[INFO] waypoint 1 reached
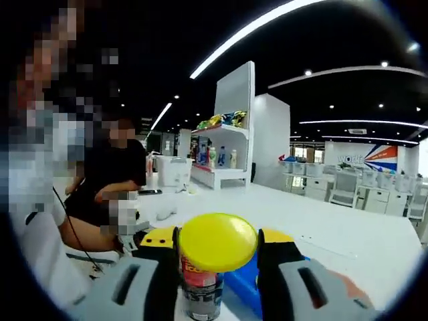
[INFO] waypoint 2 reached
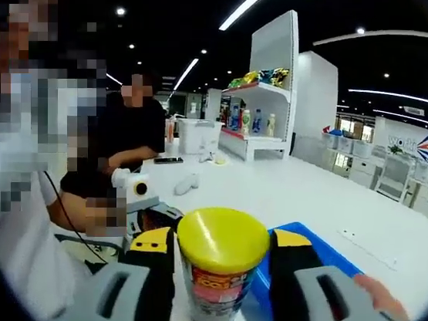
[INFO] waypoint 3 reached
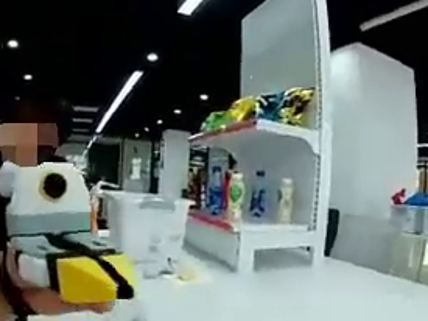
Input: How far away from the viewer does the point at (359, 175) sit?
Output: Roughly 271.6 cm
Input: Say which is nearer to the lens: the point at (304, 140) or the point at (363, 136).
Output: The point at (304, 140)
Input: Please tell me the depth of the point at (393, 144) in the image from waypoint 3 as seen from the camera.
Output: Roughly 297.2 cm
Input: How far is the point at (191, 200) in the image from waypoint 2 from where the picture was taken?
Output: Roughly 55.6 cm
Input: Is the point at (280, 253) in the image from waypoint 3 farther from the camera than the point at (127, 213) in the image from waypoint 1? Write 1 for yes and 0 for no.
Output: 1
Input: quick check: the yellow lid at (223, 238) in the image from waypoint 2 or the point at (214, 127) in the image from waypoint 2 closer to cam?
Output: The yellow lid at (223, 238) in the image from waypoint 2
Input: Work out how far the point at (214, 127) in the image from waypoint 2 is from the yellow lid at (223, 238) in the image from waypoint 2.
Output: Roughly 104.5 cm
